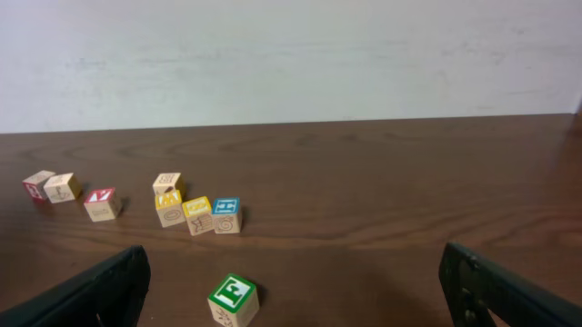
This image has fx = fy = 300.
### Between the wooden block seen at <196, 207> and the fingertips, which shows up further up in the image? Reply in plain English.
The wooden block seen at <196, 207> is further up in the image.

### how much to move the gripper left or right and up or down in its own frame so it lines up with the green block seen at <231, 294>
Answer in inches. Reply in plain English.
Shift 1.9in left and 5.1in down.

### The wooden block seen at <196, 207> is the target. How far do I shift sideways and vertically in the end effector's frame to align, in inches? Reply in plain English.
You'd move 4.2in left and 4.7in down.

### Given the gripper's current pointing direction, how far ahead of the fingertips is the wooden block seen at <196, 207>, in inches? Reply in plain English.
8.5in.

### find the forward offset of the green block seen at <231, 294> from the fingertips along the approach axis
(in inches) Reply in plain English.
The green block seen at <231, 294>: 4.1in.

